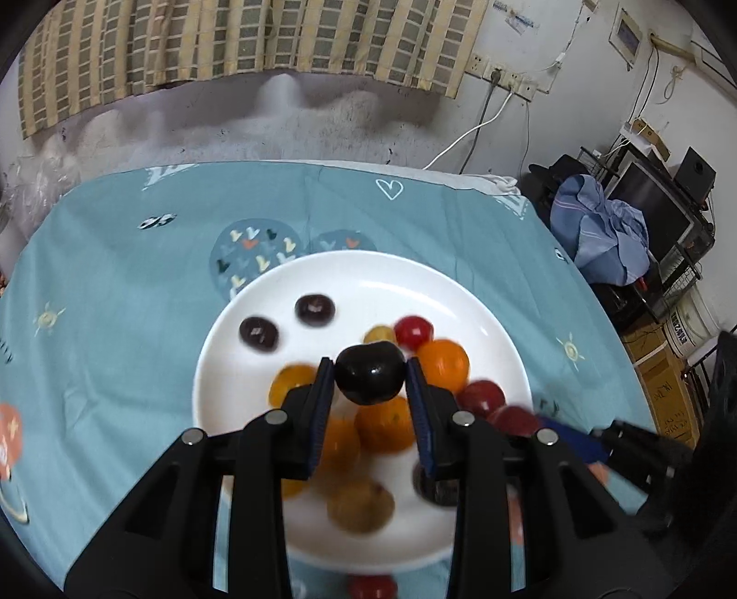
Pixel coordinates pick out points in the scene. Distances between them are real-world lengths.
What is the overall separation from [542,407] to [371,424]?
17.7 cm

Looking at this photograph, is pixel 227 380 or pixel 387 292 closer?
pixel 227 380

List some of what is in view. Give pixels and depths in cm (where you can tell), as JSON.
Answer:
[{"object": "red fruit", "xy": [371, 585]}, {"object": "white plate", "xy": [467, 316], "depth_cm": 25.0}, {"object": "dark plum", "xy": [370, 378], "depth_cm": 10.8}, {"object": "blue tablecloth", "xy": [138, 277], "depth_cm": 21.2}]

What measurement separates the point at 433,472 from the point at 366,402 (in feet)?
0.166

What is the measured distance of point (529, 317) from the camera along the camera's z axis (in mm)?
286

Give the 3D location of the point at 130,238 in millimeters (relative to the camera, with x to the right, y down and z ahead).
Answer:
(-274, -62, 236)

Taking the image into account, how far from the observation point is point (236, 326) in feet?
0.629

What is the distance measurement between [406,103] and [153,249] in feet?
2.734

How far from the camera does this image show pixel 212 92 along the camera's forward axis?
563mm

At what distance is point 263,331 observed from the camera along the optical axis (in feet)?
0.625

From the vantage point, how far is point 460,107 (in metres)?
0.774

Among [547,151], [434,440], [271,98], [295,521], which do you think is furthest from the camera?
[547,151]

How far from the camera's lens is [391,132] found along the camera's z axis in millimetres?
827

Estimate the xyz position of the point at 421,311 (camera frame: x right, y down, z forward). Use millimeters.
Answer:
(48, 17, 255)

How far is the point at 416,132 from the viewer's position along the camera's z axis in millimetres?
837

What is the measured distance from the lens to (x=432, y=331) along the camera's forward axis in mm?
224

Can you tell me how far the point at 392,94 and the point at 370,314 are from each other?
79.0 cm

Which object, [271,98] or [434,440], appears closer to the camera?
[434,440]
